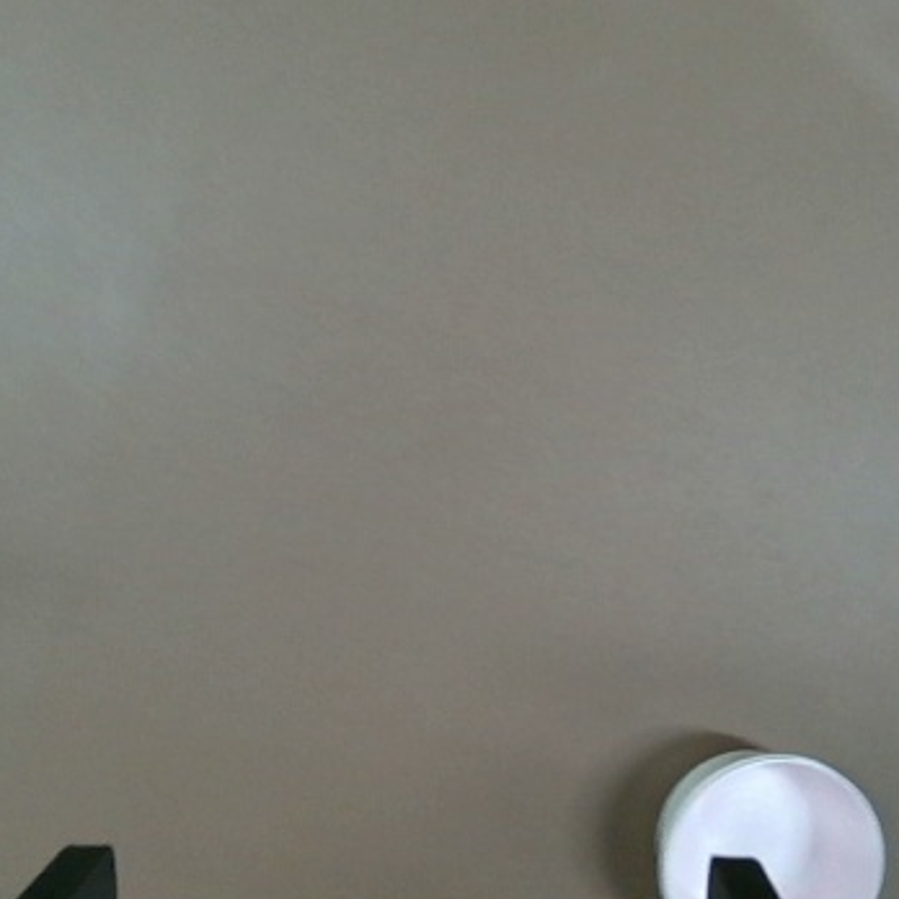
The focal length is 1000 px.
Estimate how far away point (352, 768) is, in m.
0.547
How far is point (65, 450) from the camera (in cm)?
51.8
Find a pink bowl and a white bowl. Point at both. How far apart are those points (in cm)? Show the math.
Pink bowl: pixel (791, 835), depth ≈ 54.2 cm
White bowl: pixel (672, 833), depth ≈ 52.2 cm
Gap across the image ≈ 6.9 cm
Depth gap = 54.2 − 52.2 = 2.0 cm
Total distance = √(gap across the image² + depth gap²) = √(6.9² + 2.0²) = 7.2 cm
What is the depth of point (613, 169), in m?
0.536
